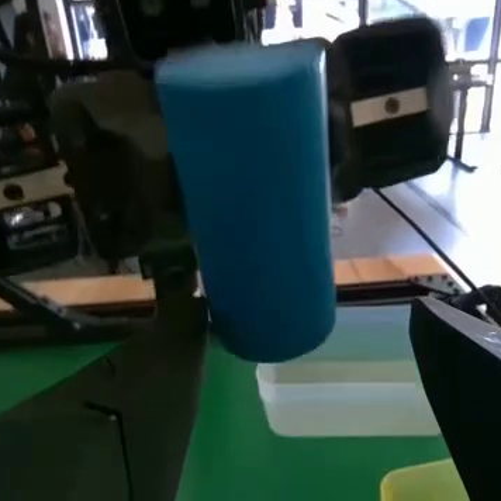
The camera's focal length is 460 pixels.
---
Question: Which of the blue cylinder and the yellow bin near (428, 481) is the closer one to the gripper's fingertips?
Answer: The blue cylinder

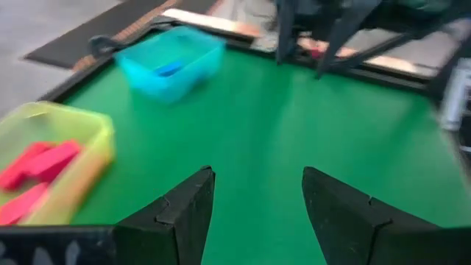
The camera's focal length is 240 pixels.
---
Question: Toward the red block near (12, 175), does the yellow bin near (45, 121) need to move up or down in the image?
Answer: Down

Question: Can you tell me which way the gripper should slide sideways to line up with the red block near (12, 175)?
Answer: Left

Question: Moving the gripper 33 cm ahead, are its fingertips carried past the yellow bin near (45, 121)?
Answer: Yes

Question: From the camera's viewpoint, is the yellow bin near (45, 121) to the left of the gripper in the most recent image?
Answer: Yes

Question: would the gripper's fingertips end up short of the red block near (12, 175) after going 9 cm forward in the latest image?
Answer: Yes

